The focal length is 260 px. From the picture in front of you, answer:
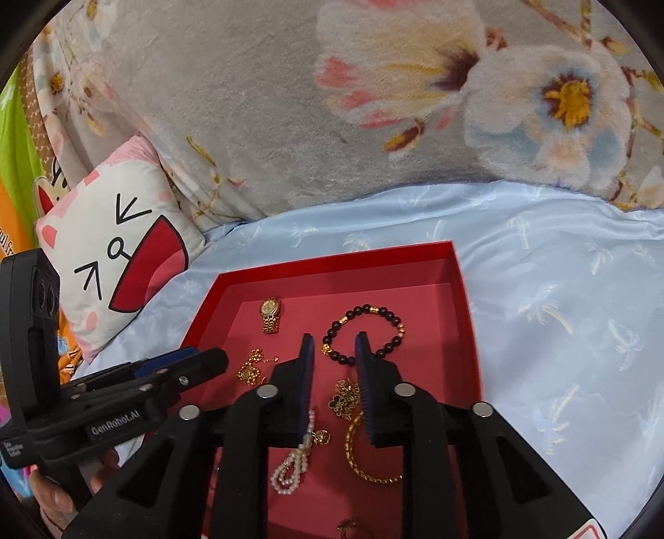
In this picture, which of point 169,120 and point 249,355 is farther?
point 169,120

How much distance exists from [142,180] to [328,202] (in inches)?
14.01

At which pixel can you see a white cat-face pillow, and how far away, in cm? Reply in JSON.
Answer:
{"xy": [116, 257], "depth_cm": 31.7}

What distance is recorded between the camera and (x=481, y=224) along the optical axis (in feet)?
0.718

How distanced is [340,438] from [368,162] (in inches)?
11.27

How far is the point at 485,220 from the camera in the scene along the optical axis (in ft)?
0.720

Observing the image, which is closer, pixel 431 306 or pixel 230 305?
pixel 431 306

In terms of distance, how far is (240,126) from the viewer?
27.5 centimetres

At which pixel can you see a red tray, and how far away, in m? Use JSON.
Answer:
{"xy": [463, 299], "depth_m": 0.156}

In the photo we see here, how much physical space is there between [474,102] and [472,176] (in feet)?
0.309

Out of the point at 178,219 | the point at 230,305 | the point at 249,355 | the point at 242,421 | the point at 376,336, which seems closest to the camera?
the point at 242,421

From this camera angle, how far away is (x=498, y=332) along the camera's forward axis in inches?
6.64

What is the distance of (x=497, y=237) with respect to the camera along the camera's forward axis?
20.2cm

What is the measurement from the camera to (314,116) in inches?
9.71

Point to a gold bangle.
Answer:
(365, 452)

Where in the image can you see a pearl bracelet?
[293, 467]

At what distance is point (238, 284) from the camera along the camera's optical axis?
0.275 metres

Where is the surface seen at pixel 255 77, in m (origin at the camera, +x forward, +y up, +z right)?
(0.210, 0.224, -0.087)

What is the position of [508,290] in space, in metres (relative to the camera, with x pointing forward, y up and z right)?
(0.180, -0.010, 0.147)

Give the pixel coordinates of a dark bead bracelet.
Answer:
(365,332)

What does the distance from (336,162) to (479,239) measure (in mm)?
191

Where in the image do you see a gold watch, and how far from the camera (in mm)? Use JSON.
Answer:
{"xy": [271, 315], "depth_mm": 249}

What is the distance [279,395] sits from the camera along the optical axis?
76mm
